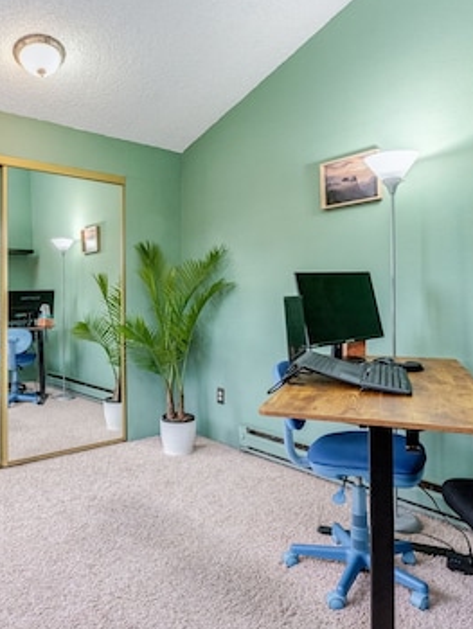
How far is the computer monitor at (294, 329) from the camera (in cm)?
203.7
